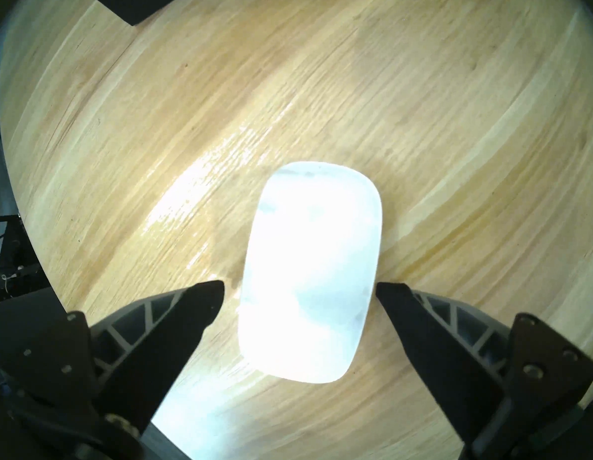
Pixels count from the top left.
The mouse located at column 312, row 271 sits 11 centimetres from the camera.
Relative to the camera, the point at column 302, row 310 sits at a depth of 11 centimetres.
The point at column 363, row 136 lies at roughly 11 centimetres from the camera.
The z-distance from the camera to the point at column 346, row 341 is 11 centimetres.
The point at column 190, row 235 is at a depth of 13 centimetres.
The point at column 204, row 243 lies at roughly 13 centimetres from the camera.
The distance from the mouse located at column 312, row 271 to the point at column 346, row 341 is 4 centimetres.
